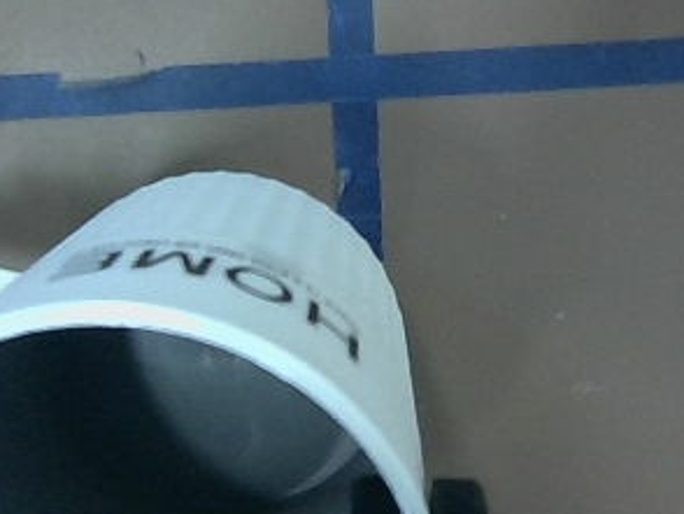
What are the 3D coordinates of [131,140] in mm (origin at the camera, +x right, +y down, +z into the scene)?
(-46, -25, 232)

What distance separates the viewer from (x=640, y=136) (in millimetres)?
233

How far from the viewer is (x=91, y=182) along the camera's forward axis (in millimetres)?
234

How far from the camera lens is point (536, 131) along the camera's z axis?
0.233m

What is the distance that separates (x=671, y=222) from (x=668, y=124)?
0.071 feet

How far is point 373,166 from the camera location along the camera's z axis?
234 mm

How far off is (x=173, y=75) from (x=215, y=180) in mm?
27

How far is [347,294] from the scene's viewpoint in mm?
183

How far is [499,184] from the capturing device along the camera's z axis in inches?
9.27

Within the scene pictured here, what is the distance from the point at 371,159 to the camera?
0.234 metres

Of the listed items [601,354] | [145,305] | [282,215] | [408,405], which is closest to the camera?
[145,305]

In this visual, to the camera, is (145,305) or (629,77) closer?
(145,305)

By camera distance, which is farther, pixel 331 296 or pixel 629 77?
pixel 629 77

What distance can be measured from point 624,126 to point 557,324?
4.7 cm

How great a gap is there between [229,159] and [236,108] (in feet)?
0.037

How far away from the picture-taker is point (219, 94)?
0.229 metres

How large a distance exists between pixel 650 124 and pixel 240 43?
0.090 metres

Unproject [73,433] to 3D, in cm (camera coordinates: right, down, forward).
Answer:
(-5.7, 3.7, 23.3)

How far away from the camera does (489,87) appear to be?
0.230 metres

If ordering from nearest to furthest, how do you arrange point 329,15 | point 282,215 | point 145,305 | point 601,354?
point 145,305, point 282,215, point 329,15, point 601,354

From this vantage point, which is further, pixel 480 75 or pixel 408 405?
pixel 480 75

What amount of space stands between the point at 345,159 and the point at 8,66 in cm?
7.5

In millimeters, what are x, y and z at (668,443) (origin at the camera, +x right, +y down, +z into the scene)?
(75, 42, 252)
